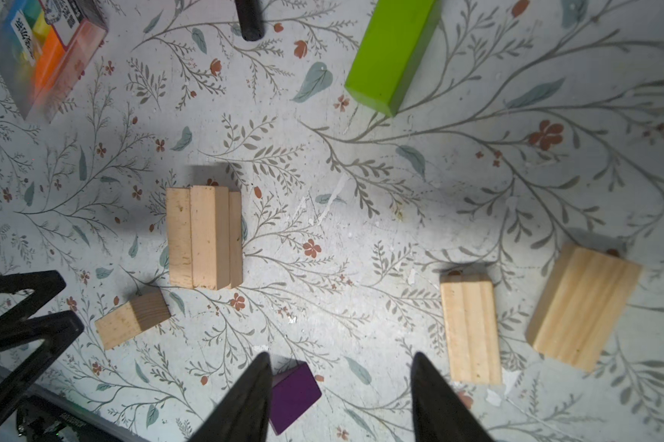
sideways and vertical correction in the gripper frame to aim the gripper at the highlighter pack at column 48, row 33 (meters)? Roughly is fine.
left 0.28, up 0.13
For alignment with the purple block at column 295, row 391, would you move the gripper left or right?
left
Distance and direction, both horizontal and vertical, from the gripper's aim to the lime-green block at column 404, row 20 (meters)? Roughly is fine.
right 0.04, up 0.12
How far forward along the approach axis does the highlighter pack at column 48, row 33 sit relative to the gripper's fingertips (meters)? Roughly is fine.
0.24
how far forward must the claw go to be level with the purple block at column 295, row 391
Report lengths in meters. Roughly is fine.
0.06
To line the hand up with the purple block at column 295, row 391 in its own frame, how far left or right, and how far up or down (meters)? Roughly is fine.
left 0.04, down 0.12
